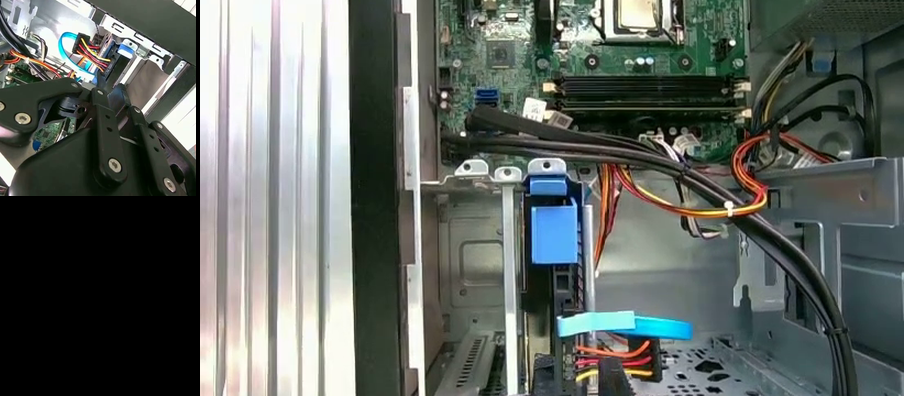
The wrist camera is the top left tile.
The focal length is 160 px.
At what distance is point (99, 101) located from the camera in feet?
0.353

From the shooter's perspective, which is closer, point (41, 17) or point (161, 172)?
point (161, 172)

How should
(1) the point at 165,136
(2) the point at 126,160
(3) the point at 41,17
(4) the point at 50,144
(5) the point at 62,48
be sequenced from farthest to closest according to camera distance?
(4) the point at 50,144, (3) the point at 41,17, (5) the point at 62,48, (1) the point at 165,136, (2) the point at 126,160

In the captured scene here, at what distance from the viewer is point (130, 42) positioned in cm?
17.1

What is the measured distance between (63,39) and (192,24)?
24.1cm

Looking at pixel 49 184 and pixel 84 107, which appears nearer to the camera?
pixel 49 184

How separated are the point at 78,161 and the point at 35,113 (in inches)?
1.14

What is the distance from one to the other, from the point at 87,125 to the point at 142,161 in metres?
0.036

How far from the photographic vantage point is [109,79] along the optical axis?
201mm

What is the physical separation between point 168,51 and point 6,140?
0.528ft

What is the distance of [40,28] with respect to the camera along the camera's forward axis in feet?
1.042

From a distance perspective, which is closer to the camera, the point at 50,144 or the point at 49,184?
the point at 49,184

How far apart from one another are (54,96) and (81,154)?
0.124ft

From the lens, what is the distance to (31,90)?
0.086m

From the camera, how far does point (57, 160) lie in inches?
2.51

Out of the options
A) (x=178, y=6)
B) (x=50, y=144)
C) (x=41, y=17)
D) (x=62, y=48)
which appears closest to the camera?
(x=178, y=6)

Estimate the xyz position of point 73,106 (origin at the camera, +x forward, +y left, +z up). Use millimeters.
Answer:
(111, 17, -6)

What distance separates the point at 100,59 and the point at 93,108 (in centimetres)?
9.8

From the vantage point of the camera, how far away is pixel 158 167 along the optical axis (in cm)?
7.4

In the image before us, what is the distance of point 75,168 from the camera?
64mm

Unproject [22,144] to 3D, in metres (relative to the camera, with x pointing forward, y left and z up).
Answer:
(0.069, 0.032, -0.020)

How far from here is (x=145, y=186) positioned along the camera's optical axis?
0.071 metres

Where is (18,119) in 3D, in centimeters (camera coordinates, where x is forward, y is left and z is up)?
(6.7, 3.3, -0.9)
